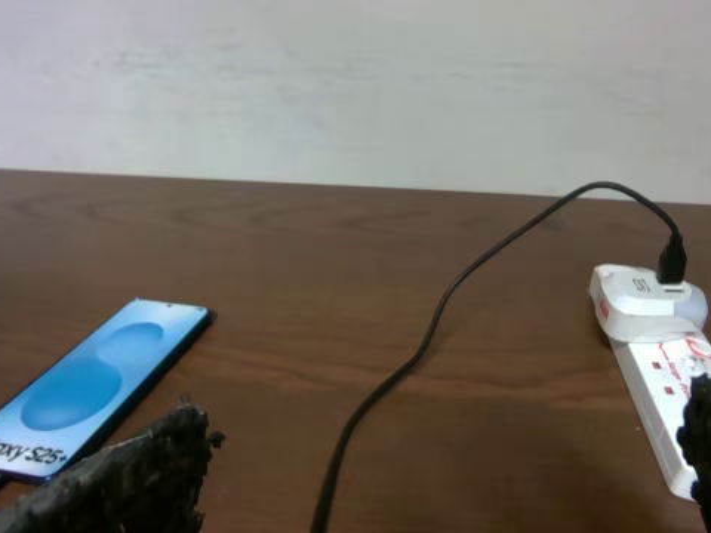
Would the hand remain short of the phone following a 20 centimetres forward move along its axis? (Y/N)
N

For the phone, what's the left/right correction for the gripper?
22.0 centimetres left

